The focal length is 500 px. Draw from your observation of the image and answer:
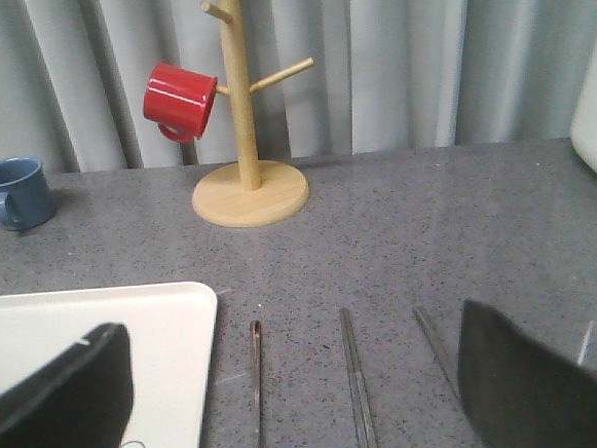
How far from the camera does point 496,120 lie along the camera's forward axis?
0.723 metres

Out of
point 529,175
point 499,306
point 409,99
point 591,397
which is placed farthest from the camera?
point 409,99

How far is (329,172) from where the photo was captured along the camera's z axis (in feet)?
2.259

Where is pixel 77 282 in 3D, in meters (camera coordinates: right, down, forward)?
(-0.230, 0.060, 0.525)

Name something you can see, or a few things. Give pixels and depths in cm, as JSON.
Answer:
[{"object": "fork", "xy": [255, 383], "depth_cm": 40.4}, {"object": "spoon handle", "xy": [438, 353], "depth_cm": 41.9}]

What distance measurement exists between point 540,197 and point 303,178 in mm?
284

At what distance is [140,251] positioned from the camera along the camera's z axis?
0.564m

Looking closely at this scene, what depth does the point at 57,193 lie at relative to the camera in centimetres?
68.2

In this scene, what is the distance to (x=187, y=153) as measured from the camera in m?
0.745

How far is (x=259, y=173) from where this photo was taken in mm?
640

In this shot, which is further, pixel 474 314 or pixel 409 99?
pixel 409 99

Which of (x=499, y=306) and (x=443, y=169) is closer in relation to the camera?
(x=499, y=306)

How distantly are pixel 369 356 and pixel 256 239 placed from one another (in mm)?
201

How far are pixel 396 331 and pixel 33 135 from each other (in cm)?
57.9

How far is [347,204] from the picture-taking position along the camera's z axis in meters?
0.617

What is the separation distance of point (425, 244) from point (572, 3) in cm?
37.9

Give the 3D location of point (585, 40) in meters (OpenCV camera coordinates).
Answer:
(0.368, -0.236, 0.660)

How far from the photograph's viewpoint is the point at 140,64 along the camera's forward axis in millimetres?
660
